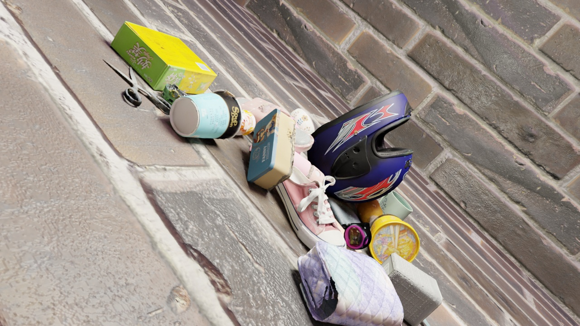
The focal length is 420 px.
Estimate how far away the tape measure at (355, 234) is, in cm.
88.0
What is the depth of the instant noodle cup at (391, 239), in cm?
104.5
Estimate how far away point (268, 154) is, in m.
0.868
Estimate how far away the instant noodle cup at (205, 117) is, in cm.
84.8
